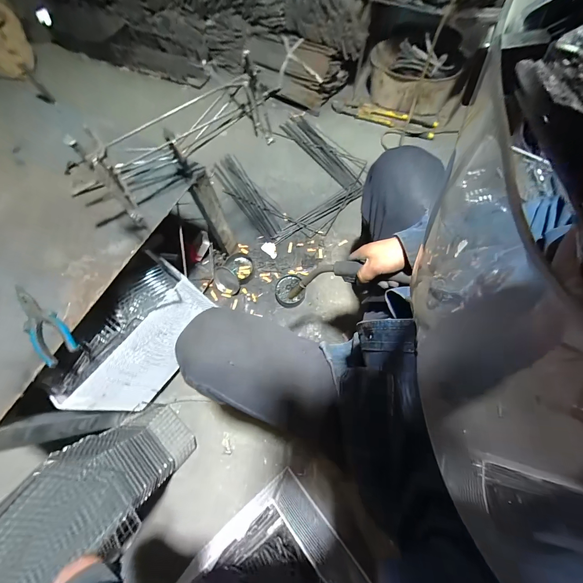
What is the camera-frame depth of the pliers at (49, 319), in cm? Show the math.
Edges: (16, 285), (53, 367)
Physical span parallel to the image plane: about 16.0 cm
Span in the image = sqrt((53 - 16)^2 + (367 - 285)^2) = 90 px
Focal length: about 280 px
Depth = focal length * physical span / span in the image = 280 * 16.0 / 90 = 49.8 cm
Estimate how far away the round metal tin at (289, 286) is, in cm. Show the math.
Edges: (289, 274), (289, 307)
Physical span parallel to the image plane: about 10.7 cm
Span in the image = 307 - 274 = 33 px
Depth = focal length * physical span / span in the image = 280 * 10.7 / 33 = 90.8 cm
